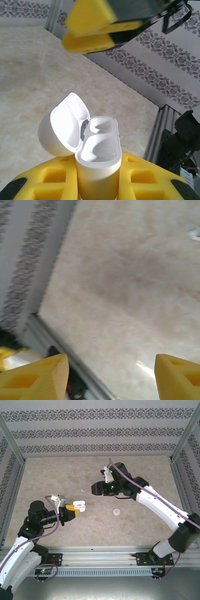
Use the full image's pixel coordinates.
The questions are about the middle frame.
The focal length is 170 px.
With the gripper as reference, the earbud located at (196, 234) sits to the right.
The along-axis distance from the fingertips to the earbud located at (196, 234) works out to 10.7 inches.
